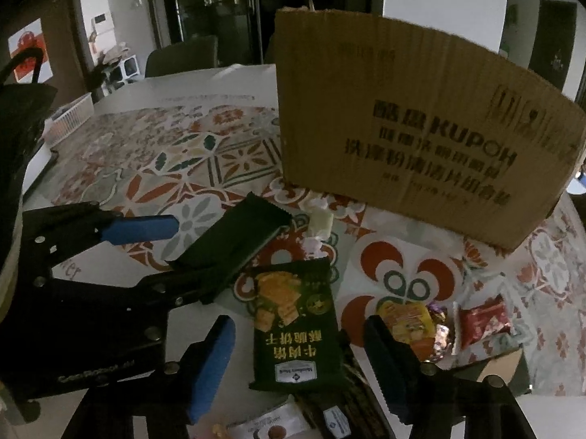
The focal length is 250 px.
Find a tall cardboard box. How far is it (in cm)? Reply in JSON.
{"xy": [397, 116], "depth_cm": 12.9}
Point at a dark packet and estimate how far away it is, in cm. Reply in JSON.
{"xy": [350, 419], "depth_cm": 10.6}
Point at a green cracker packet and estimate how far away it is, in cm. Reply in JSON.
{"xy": [298, 353], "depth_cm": 12.0}
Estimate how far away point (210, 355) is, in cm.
8.4
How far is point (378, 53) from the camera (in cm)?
10.0
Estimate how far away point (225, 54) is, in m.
1.26
